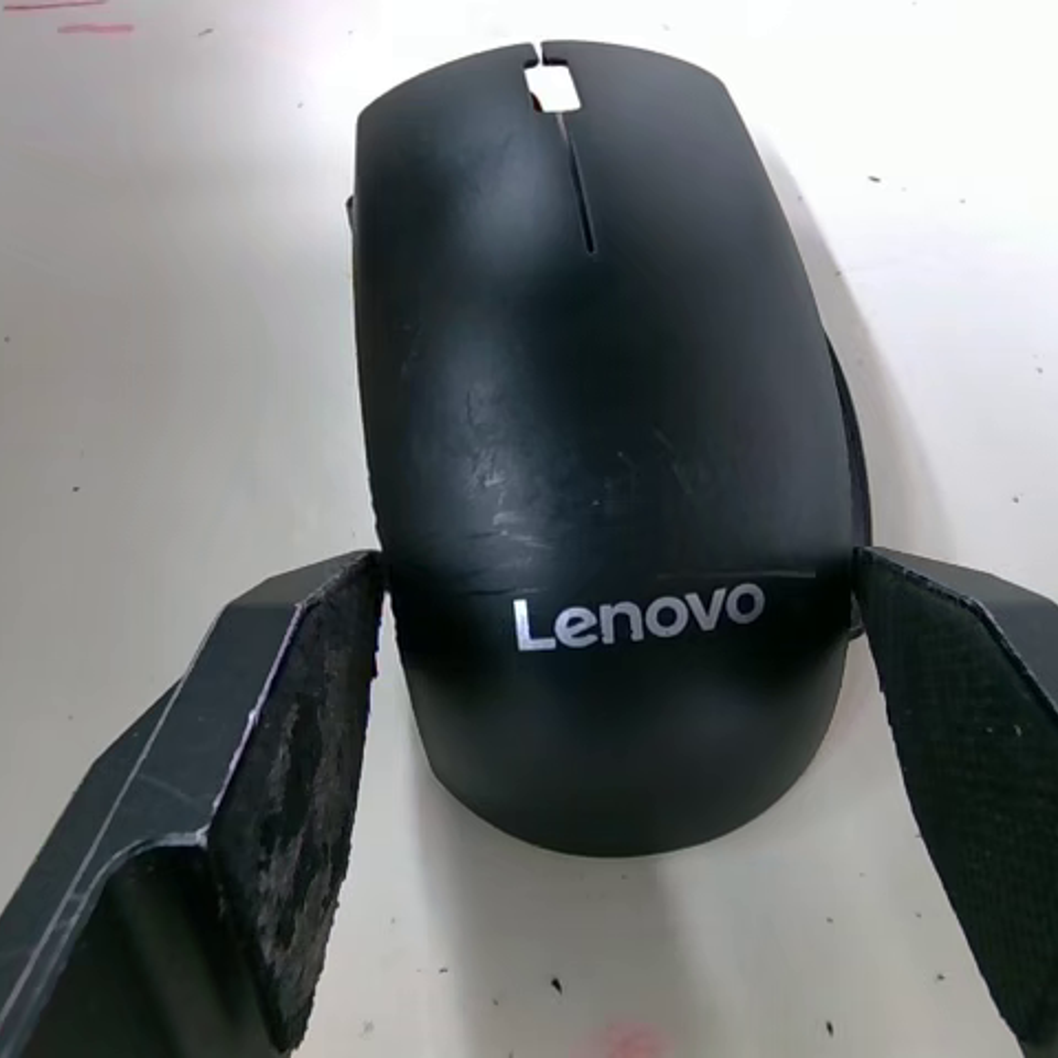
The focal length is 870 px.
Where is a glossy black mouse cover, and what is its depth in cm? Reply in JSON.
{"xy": [605, 413], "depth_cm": 10.0}
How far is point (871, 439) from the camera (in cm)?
12.5
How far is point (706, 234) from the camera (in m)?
0.114
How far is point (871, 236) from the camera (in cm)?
14.6
